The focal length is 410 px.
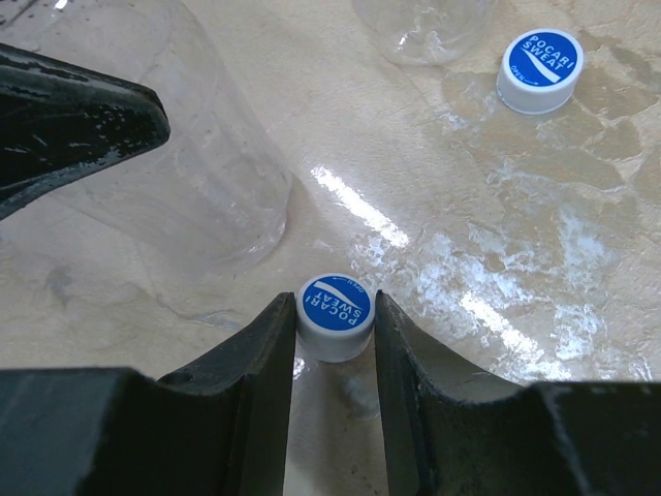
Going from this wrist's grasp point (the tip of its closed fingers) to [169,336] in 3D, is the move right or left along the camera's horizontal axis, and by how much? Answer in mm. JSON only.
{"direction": "left", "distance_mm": 74}

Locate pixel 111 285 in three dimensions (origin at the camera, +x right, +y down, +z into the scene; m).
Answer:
(-0.110, 0.015, 0.195)

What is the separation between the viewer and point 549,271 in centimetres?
15.1

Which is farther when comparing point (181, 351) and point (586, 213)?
point (181, 351)

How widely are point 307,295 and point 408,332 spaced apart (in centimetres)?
4.8

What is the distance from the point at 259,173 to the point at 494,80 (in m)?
0.111

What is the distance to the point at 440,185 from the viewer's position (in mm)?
169

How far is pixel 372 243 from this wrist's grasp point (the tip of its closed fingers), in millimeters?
34

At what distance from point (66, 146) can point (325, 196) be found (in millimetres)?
113

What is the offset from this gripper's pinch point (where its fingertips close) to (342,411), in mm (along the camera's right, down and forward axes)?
(3, 43, 7)

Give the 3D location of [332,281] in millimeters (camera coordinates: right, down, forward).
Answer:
(-2, 10, 146)

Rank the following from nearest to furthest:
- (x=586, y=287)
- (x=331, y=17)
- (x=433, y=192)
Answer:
(x=586, y=287), (x=433, y=192), (x=331, y=17)

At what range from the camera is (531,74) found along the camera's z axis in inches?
6.12

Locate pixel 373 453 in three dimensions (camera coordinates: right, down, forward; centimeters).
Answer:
(1.3, 7.4, 15.0)

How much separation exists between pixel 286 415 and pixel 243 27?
19.7cm

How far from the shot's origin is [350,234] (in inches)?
6.80

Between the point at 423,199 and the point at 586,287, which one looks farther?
the point at 423,199

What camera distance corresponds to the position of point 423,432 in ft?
0.202

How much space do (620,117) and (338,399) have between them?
0.514 feet

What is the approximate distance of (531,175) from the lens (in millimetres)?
161

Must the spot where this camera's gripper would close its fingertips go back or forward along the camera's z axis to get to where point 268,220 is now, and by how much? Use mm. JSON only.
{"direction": "forward", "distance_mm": 33}

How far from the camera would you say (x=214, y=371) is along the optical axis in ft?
0.259

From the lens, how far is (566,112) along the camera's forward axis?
16.3 centimetres

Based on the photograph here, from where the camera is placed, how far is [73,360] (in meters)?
0.190

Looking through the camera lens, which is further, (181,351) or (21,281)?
(21,281)

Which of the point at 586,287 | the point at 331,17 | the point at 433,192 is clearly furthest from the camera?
the point at 331,17

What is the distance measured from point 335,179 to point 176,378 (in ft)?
0.407
